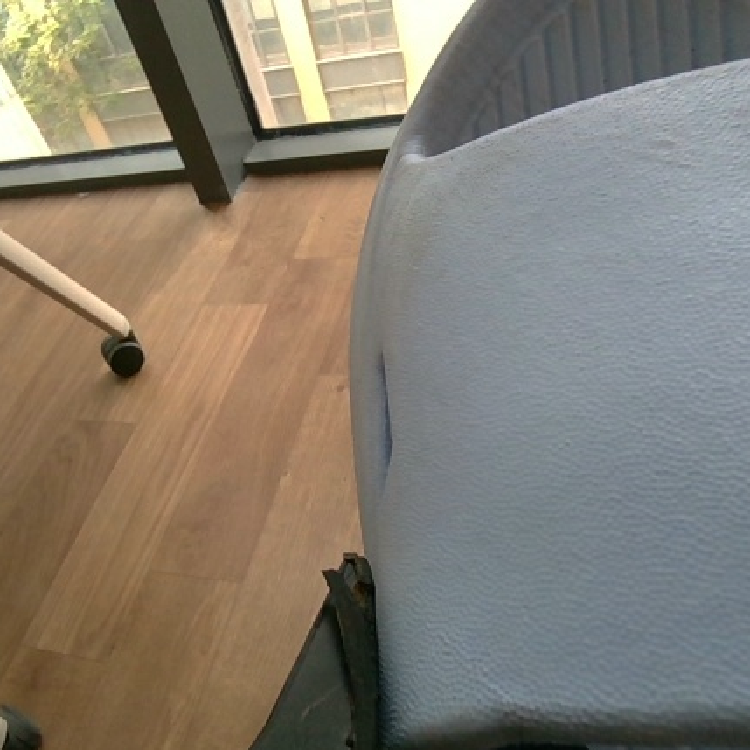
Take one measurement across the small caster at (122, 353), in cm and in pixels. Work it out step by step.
True size ≈ 5.9 cm
Edge pixels: (114, 336), (134, 375)
Size in pixels = √((134 − 114)² + (375 − 336)²) = 44 px
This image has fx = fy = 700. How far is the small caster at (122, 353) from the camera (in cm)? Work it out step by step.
Depth = focal length × true size ÷ size in pixels = 700 × 5.9 ÷ 44 = 93.9 cm
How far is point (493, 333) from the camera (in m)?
0.07
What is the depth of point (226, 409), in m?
0.86
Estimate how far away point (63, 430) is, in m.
0.92
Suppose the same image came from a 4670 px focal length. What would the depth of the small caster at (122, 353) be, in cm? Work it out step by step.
Depth = focal length × true size ÷ size in pixels = 4670 × 5.9 ÷ 44 = 626.2 cm
